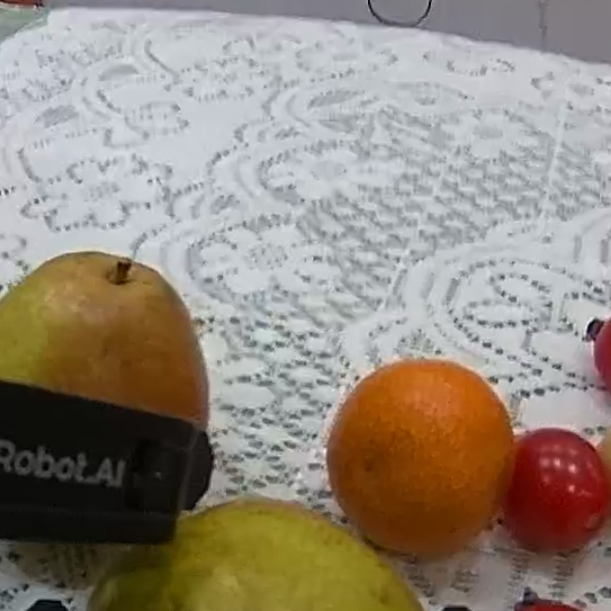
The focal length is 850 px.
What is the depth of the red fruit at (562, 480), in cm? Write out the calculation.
Actual span ≈ 3.0 cm
Opposite edges: (547, 552), (573, 433)
Span in pixels = √((573 − 547)² + (552 − 433)²) = 122 px
Depth = focal length × actual span ÷ span in pixels = 850 × 3.0 ÷ 122 = 20.9 cm
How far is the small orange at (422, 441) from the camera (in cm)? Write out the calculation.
Actual span ≈ 4.6 cm
Opposite edges: (395, 551), (443, 361)
Span in pixels = √((443 − 395)² + (551 − 361)²) = 196 px
Depth = focal length × actual span ÷ span in pixels = 850 × 4.6 ÷ 196 = 19.9 cm
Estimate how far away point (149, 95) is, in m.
0.442
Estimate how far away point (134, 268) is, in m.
0.198
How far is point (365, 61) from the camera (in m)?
0.466
